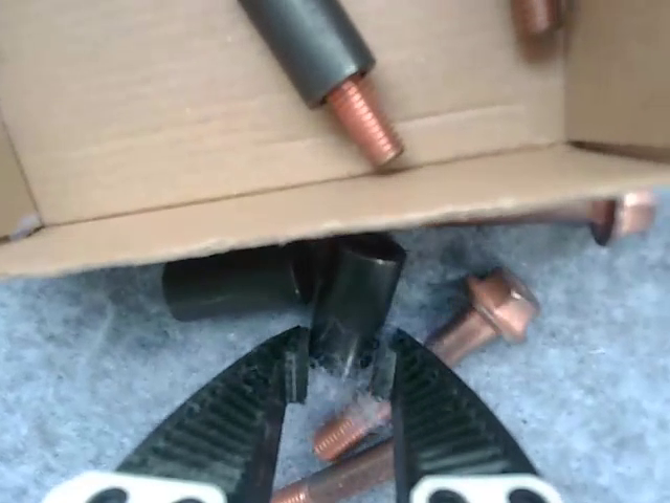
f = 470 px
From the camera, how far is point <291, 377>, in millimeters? About 106mm
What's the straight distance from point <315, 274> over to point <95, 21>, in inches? About 2.8in
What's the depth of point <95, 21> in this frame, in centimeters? About 9.7cm
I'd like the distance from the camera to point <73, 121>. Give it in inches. About 4.1in
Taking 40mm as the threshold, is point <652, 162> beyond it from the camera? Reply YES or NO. YES
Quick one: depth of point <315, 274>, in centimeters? About 11.2cm
